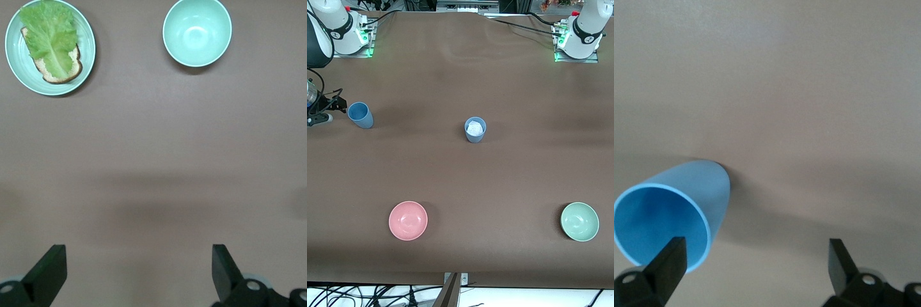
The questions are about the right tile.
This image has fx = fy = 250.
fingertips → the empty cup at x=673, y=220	11.9 cm
